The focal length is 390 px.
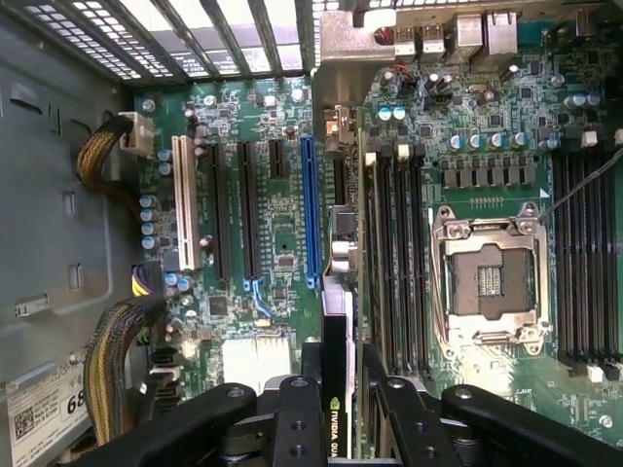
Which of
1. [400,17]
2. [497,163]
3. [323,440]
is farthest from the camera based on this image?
[497,163]

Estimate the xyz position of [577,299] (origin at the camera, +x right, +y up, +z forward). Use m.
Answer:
(0.174, -0.040, 0.250)

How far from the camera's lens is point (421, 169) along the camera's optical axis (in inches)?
9.86

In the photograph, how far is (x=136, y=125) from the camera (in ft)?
0.758

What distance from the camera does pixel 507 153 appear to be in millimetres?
249

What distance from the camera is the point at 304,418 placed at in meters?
0.092

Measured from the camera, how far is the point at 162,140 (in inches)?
10.01

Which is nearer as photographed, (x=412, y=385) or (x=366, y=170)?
(x=412, y=385)

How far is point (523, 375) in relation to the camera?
0.255 m

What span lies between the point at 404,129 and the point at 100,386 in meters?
0.224

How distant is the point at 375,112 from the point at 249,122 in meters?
0.082

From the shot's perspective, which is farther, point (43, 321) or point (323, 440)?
point (43, 321)

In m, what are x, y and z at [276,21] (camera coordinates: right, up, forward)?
(-0.017, 0.106, 0.188)

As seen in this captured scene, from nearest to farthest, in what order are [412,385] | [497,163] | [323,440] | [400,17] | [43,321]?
[323,440]
[412,385]
[43,321]
[400,17]
[497,163]

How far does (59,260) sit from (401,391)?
17.4 centimetres

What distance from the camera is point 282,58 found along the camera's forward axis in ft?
0.748

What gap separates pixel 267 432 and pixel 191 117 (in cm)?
20.4

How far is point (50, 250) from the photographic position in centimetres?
18.3

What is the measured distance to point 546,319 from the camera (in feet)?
0.828

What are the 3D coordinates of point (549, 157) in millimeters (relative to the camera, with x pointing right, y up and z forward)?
(155, 52, 248)

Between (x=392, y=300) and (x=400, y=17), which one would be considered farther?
(x=392, y=300)

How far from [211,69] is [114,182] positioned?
91 mm
